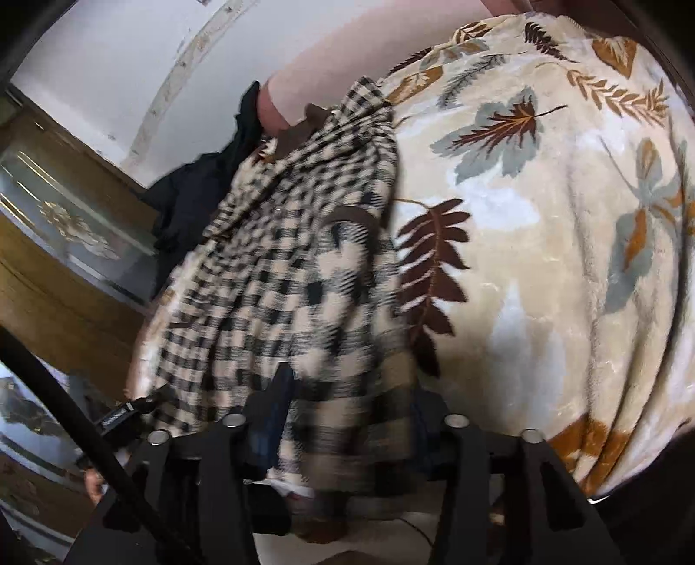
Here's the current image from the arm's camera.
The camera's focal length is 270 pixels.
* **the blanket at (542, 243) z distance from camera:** 4.6 inches
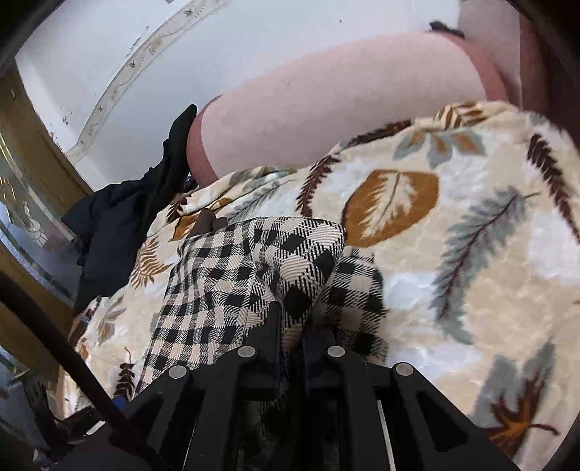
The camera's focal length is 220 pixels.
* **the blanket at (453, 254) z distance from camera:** 6.7 inches
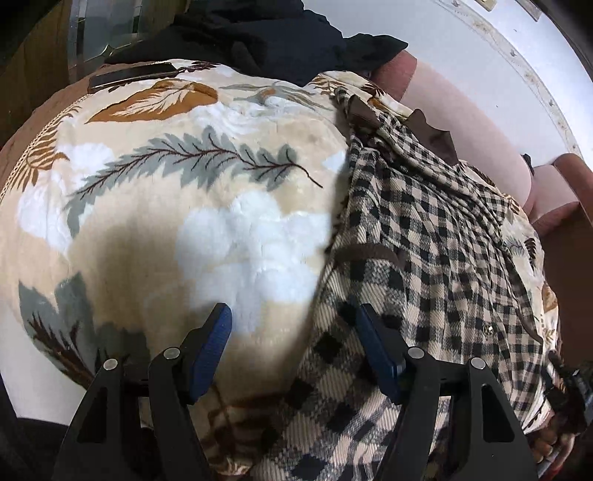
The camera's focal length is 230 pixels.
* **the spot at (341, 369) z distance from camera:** 3.9 inches
